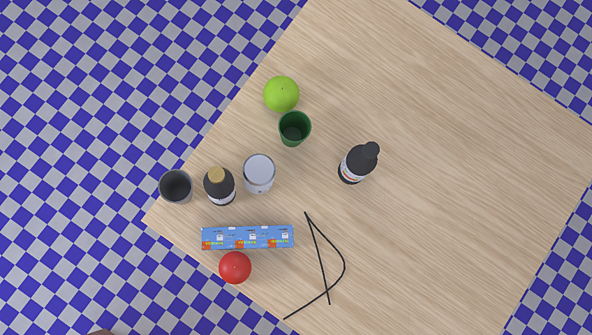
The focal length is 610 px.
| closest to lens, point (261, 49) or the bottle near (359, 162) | the bottle near (359, 162) |
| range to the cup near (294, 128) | 1.35 m |
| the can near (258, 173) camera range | 1.21 m |
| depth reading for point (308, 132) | 1.27 m |
